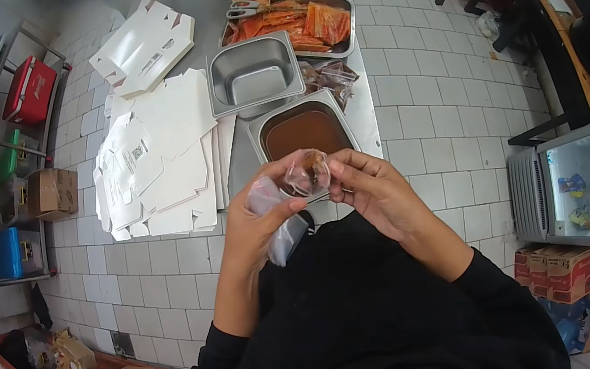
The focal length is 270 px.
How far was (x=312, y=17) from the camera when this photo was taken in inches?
20.78

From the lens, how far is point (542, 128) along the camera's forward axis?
50.42 inches

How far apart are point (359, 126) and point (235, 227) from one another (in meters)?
0.368

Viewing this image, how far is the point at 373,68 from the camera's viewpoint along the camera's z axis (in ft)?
4.798

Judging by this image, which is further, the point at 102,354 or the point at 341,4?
the point at 102,354

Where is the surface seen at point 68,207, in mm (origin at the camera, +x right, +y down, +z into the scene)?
(-1619, 119, 1415)

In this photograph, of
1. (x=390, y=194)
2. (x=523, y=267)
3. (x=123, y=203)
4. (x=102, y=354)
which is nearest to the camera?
(x=390, y=194)

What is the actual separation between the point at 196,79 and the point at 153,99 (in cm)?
13.1

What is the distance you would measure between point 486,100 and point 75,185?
290.8cm

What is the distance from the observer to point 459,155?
1.351 m

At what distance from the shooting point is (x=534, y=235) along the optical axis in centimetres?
103.0

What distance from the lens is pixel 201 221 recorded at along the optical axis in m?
0.523

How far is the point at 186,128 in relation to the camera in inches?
21.51

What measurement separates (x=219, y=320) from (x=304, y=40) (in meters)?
0.555

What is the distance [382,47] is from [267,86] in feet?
4.202

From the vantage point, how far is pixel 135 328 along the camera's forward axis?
1367mm

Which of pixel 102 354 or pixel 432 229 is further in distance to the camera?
pixel 102 354

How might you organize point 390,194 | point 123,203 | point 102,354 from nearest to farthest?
point 390,194
point 123,203
point 102,354

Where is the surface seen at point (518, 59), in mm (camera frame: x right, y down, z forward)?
(1740, -1055, 1405)

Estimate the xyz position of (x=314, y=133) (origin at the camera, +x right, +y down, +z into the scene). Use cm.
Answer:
(3.6, -9.7, 50.7)

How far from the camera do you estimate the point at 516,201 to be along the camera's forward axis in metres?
1.201

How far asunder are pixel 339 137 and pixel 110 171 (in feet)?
1.789

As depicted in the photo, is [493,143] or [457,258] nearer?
[457,258]
